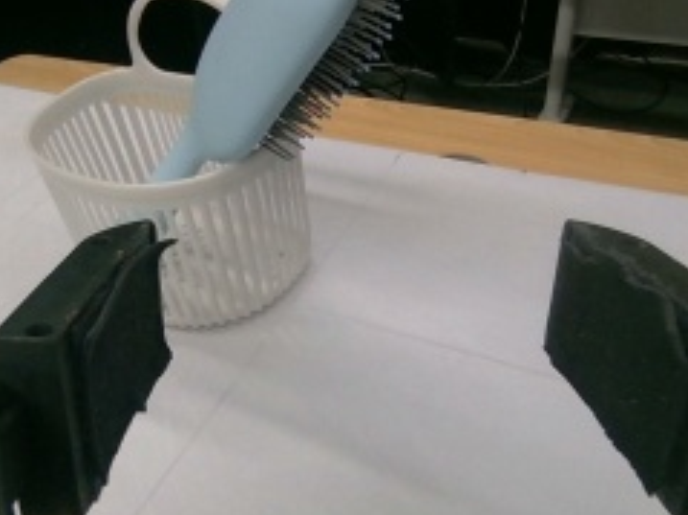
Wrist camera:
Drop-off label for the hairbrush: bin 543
**Question:** How much distance separates the camera from pixel (18,165) in cm? No need to be exact. Leave out the unit.
**Answer:** 45

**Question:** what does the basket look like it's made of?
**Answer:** It looks like it's made of plastic.

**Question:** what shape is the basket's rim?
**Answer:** rounded, roughly oval

**Question:** Which sits closer to the camera, pixel (487,300) or the light blue hairbrush at (274,38), in this frame?
**Answer:** light blue hairbrush at (274,38)

**Question:** How far back from the lens is the small white slatted basket at (179,211) in cm? No need to be exact. Leave out the unit.
**Answer:** 25

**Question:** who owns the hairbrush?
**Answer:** can't tell from a photo

**Question:** For the log: distance between pixel (487,300) and the light blue hairbrush at (274,38) in cm? No need to be exact. Leave out the unit.
**Answer:** 16

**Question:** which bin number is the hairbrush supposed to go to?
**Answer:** bin 543

